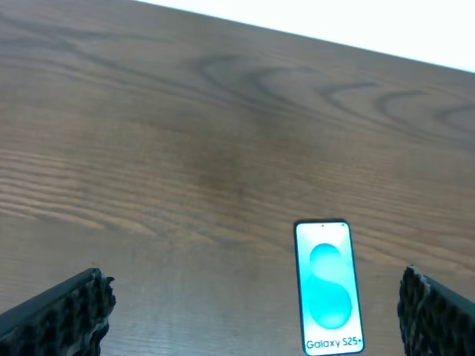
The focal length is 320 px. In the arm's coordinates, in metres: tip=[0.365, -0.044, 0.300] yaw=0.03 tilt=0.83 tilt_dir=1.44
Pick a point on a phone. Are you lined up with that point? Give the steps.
Phone: pixel (326, 260)
Spot straight below the gripper: (211, 296)
Gap right in the image ≈ 0.141 m
Gap up in the image ≈ 0.045 m
Image right, in the arm's axes = (cos(yaw), sin(yaw)) = (cos(0.03), sin(0.03)) = (1.000, 0.030)
Image up, in the arm's axes = (-sin(yaw), cos(yaw)) = (-0.030, 1.000)
Move = gap right × image right + gap up × image up = 0.141 × (1.000, 0.030) + 0.045 × (-0.030, 1.000) = (0.140, 0.049) m
Goal = tip + move = (0.365, -0.044) + (0.140, 0.049) = (0.505, 0.005) m
Distance to move = √(0.140² + 0.049²) = 0.148 m
Lined up (within 0.02 m)? 0.148 ≥ 0.02, so no
